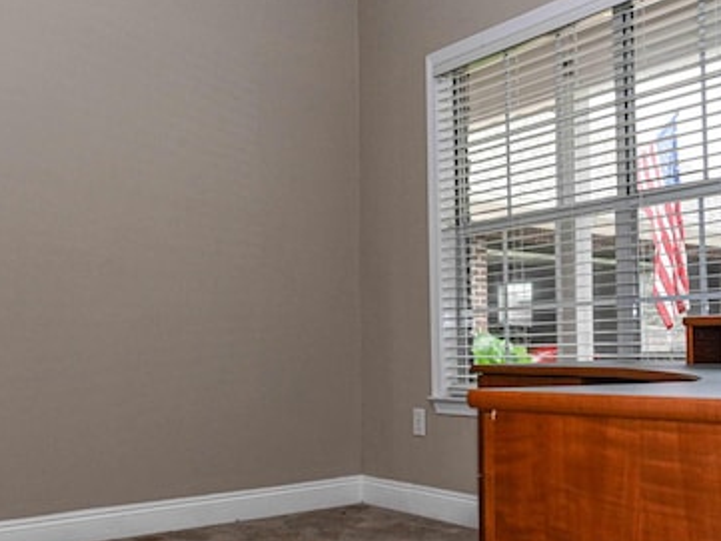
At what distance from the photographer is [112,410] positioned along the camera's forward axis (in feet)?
10.5

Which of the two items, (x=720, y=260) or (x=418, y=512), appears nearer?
(x=720, y=260)

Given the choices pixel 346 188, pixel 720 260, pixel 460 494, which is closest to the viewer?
pixel 720 260

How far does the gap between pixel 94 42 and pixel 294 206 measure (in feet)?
3.52

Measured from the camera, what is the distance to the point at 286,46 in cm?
383

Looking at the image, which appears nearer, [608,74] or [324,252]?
[608,74]

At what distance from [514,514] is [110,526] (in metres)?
2.49

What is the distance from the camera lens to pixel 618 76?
116 inches

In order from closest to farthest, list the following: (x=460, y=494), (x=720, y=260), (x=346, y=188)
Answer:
(x=720, y=260)
(x=460, y=494)
(x=346, y=188)

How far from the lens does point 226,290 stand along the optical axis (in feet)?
11.6

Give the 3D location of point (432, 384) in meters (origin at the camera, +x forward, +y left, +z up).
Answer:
(3.54, -0.31, -0.49)

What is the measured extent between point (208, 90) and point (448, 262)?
1.25 metres

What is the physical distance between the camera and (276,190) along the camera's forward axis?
3.74 metres

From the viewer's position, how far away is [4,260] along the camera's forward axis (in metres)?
3.01

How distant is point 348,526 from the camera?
3.33 m

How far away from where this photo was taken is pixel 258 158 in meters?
3.69

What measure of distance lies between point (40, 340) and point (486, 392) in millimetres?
2393

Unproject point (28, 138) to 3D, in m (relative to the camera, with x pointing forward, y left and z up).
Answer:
(3.10, 1.23, 0.49)

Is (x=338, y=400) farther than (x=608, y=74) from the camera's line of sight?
Yes

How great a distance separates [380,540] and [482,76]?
1.90m

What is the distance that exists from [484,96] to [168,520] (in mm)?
2144

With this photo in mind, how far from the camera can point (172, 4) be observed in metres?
3.52

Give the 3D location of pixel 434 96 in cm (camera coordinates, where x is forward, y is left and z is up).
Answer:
(364, -32, 74)
